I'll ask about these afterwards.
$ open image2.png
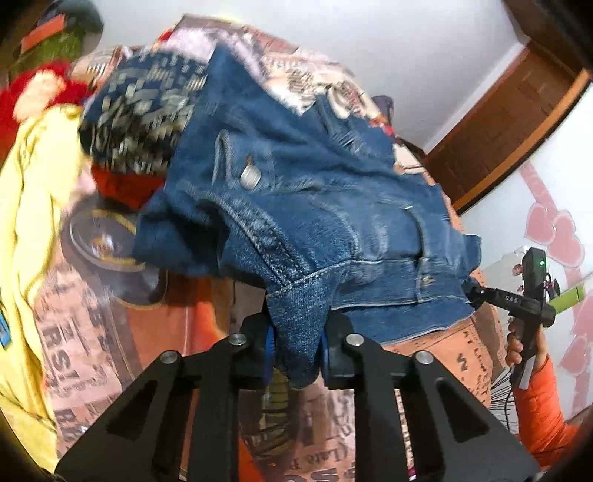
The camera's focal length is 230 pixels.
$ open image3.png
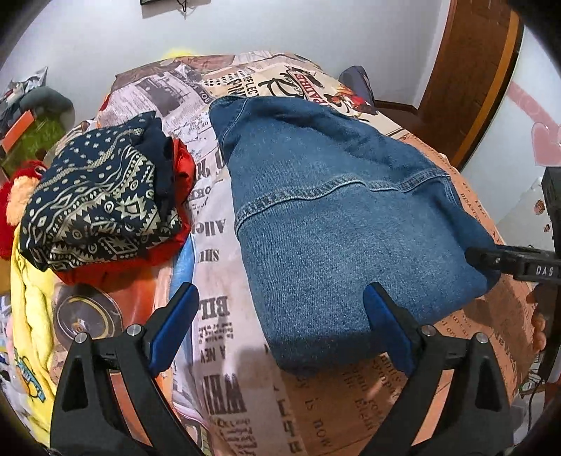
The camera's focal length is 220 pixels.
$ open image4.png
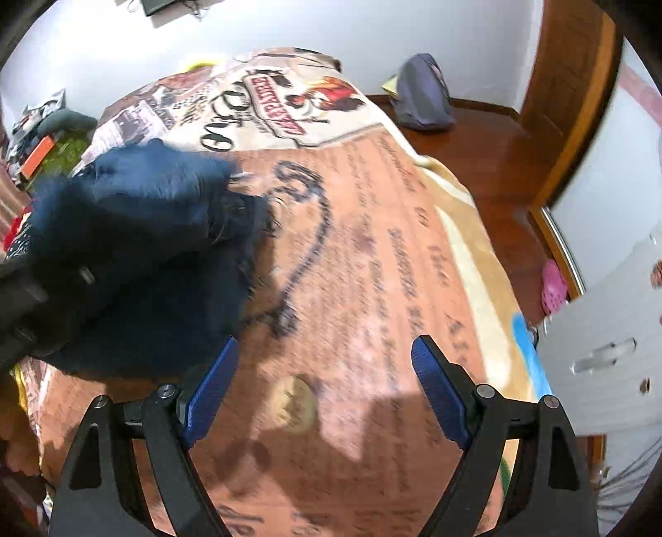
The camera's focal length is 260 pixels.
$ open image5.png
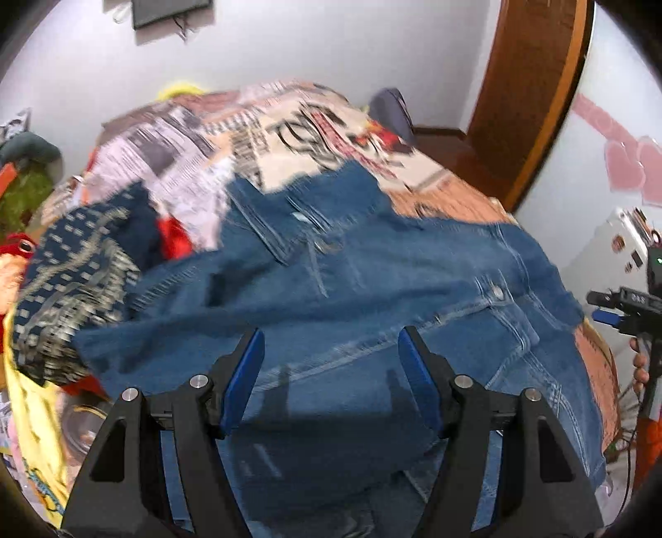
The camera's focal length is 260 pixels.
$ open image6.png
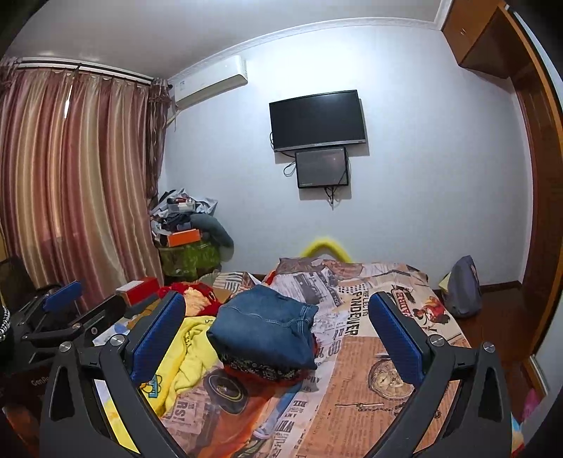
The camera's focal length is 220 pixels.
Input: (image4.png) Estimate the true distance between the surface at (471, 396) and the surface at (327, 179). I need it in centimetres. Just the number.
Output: 26.0
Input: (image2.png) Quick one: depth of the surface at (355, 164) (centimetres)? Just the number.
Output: 28.9
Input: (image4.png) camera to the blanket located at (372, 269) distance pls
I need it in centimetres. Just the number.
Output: 20.6
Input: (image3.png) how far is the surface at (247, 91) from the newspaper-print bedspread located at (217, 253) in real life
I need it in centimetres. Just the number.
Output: 42.8
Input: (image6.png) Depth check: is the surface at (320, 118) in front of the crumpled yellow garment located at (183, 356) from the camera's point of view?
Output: Nope.
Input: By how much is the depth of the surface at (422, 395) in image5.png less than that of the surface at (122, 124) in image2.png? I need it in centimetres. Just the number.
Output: 5.2
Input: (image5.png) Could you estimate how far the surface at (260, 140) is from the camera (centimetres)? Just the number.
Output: 44.3
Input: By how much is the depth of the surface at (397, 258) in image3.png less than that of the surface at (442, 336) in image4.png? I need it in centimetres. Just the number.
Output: 4.4
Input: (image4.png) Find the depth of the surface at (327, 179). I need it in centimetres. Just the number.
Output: 27.5
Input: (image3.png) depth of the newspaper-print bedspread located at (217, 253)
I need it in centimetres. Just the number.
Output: 20.3
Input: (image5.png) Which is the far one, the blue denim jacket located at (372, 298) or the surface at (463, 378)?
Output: blue denim jacket located at (372, 298)
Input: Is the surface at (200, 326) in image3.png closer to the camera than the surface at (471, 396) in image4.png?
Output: Nope.
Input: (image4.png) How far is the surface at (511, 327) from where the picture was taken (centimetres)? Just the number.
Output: 17.7
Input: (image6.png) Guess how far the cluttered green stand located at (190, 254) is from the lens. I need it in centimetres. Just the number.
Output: 167.3
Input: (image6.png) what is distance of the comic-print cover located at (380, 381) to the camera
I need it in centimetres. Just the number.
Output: 36.0
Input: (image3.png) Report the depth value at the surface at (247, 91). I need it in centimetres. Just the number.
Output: 44.4
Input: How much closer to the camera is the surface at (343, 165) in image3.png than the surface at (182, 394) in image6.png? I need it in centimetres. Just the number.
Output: 19.4
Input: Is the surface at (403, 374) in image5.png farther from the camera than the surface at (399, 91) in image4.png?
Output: Nope.
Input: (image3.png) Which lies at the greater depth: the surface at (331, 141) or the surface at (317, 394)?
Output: surface at (331, 141)
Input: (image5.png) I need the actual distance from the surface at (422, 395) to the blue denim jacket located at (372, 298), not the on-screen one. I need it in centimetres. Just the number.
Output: 15.5
